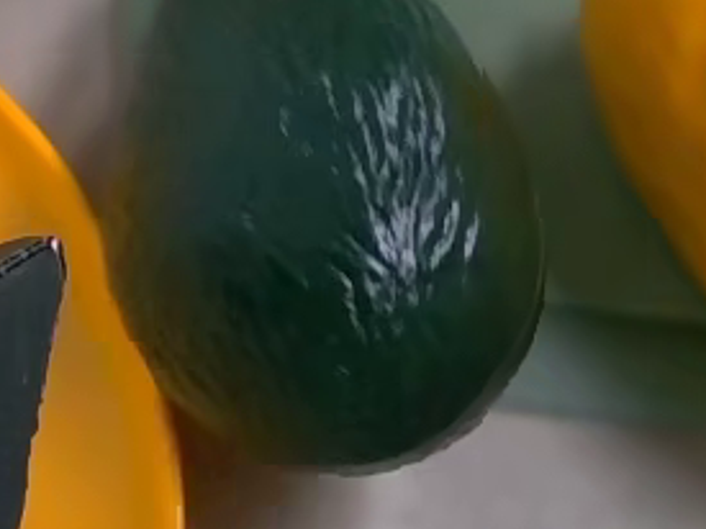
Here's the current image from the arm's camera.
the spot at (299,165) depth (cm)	11
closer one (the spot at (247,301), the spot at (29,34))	spot at (247,301)
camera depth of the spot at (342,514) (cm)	15
